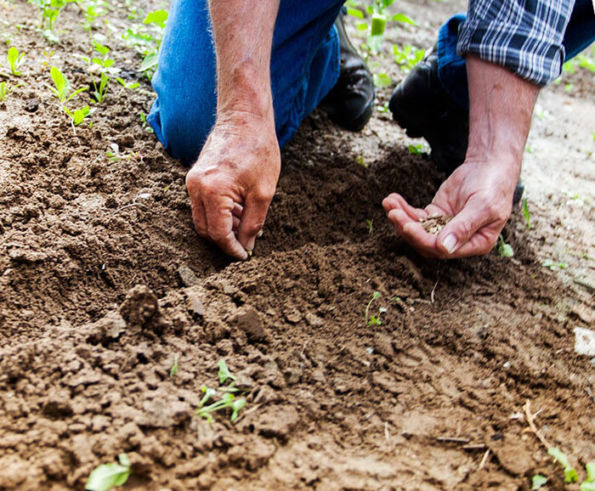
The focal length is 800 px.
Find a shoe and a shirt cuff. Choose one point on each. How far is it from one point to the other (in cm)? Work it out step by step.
Shoe: at (434, 116), depth ≈ 116.7 cm
Shirt cuff: at (513, 48), depth ≈ 95.2 cm
Gap in the image plane ≈ 7.3 cm
Depth gap = 116.7 − 95.2 = 21.5 cm
Straight-line distance = √(gap in the image plane² + depth gap²) = √(7.3² + 21.5²) = 22.7 cm
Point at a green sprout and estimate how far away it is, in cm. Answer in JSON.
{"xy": [223, 399], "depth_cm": 71.7}
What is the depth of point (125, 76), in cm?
115.2
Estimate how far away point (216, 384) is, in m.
0.733
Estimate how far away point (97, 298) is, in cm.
82.6
